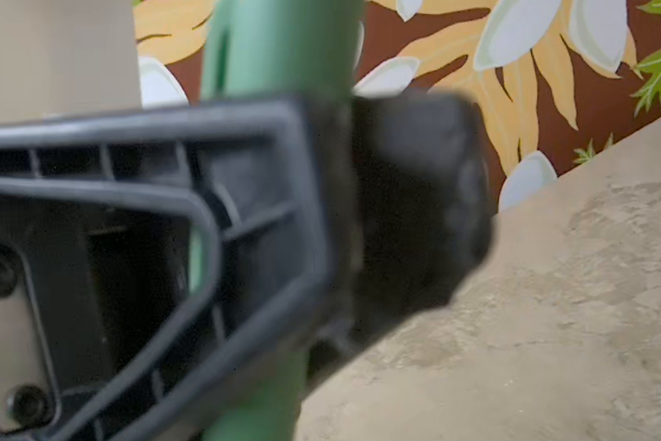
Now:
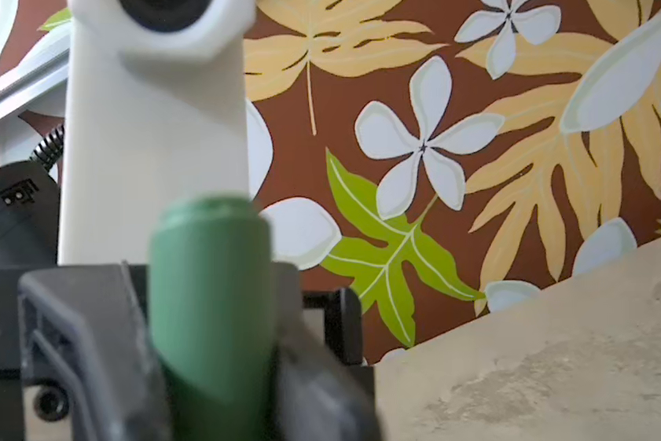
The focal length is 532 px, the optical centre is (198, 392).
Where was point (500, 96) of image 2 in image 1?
[413, 38]
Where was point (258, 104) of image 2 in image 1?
[170, 66]
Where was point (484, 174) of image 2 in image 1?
hidden
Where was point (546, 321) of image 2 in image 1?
hidden
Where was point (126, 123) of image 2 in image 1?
moved
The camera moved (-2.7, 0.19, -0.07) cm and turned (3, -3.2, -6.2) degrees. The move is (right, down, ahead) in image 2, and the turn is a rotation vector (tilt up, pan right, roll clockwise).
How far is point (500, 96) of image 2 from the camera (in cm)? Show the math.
In image 1: (413, 38)
Lens distortion: small, but non-square pixels can throw off triangulation
Depth by eye: about 54.5 cm
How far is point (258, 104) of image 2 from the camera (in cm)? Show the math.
In image 1: (170, 66)
Lens distortion: small, but non-square pixels can throw off triangulation
Depth by eye: about 54.8 cm
